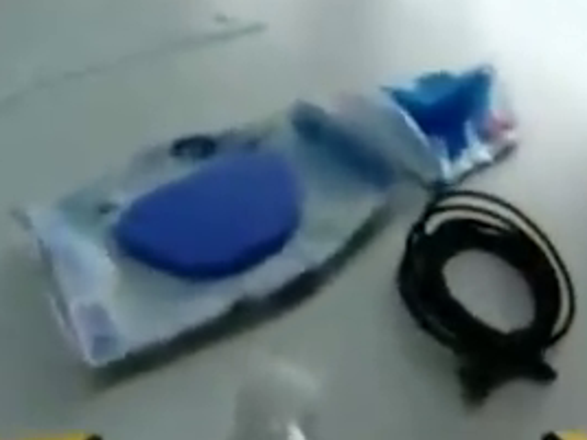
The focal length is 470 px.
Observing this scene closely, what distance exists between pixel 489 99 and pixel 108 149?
12.17 inches

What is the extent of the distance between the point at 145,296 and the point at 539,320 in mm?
208

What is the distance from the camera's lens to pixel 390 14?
519 millimetres

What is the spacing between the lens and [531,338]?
214 millimetres

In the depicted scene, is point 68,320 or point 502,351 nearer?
point 68,320

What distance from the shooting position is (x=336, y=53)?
1.384ft

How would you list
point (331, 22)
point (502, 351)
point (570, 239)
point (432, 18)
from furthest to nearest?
1. point (432, 18)
2. point (331, 22)
3. point (570, 239)
4. point (502, 351)

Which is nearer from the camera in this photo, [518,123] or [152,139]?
[152,139]

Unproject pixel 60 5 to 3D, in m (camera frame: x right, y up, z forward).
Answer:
(-0.275, 0.253, 0.454)

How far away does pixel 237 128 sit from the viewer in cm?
30.7

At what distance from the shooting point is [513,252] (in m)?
0.269

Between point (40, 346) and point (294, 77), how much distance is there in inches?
11.28

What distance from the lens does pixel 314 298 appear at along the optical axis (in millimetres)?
237

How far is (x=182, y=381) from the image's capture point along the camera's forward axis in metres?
0.197

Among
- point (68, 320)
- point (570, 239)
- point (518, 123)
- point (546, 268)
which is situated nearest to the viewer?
point (68, 320)

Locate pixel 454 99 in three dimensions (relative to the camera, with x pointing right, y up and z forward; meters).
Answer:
(0.122, 0.093, 0.333)

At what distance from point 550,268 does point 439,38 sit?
0.339m

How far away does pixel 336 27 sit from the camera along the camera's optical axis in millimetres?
464

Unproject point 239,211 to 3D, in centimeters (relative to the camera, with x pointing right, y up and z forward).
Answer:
(-2.9, 0.5, 25.4)

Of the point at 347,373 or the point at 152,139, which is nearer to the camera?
the point at 347,373

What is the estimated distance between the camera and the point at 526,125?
38.9 cm

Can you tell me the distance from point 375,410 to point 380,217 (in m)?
0.123

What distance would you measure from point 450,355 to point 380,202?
0.095 m
